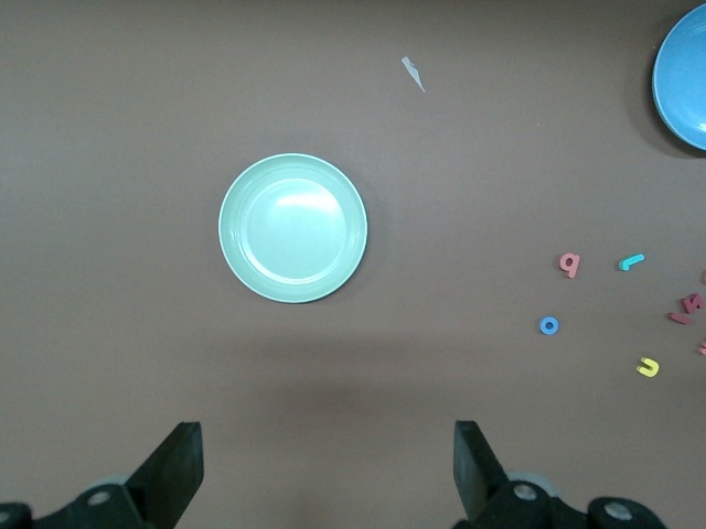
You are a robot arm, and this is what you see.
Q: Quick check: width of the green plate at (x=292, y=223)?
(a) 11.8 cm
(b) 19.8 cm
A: (b) 19.8 cm
